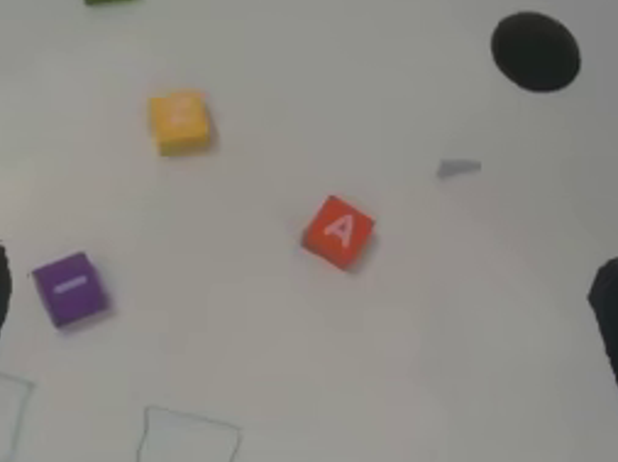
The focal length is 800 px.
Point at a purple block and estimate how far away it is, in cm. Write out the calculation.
Pixel: (74, 294)
Edge pixels: (60, 262), (82, 319)
Span in the image = √((82 - 60)² + (319 - 262)²) = 61 px
Real span ≈ 3.2 cm
Depth = focal length × real span / span in the image = 800 × 3.2 / 61 = 42.0 cm
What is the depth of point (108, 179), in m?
0.448
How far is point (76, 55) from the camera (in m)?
0.469
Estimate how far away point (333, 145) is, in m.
0.470
